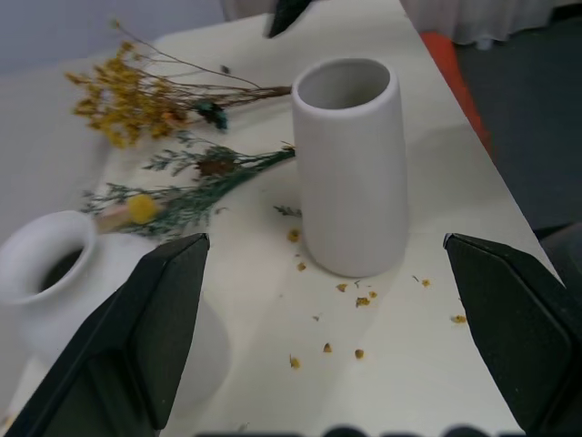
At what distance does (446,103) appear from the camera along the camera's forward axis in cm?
35.9

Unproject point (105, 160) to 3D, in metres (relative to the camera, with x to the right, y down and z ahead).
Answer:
(-0.219, -0.071, 0.417)

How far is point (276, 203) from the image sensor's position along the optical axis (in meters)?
0.323

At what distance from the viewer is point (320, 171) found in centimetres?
20.0

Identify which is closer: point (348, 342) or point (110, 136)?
point (348, 342)

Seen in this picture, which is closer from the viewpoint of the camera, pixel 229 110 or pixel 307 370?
pixel 307 370

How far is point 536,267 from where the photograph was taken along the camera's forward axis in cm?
7.5

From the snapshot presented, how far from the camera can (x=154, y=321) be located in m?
0.068

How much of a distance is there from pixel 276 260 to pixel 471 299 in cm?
20.4

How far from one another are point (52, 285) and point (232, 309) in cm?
13.0

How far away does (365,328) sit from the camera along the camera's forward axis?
0.777 feet

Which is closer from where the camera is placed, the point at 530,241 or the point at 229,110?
the point at 530,241

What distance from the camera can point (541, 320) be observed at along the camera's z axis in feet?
0.214

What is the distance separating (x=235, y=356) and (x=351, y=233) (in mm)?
115

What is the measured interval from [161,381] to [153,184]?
1.104 feet

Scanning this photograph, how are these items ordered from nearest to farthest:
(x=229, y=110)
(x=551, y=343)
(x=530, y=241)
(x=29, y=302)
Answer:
(x=551, y=343)
(x=29, y=302)
(x=530, y=241)
(x=229, y=110)

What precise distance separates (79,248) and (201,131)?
27.8cm

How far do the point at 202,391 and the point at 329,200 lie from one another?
14.1cm

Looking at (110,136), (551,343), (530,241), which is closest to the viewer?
(551,343)

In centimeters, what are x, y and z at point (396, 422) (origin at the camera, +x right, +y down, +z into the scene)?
(5.9, 11.3, 19.8)

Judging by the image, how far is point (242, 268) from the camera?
0.948 ft

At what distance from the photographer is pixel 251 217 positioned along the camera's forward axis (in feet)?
1.048

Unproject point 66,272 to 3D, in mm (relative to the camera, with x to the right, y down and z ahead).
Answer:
(-106, 24, 167)
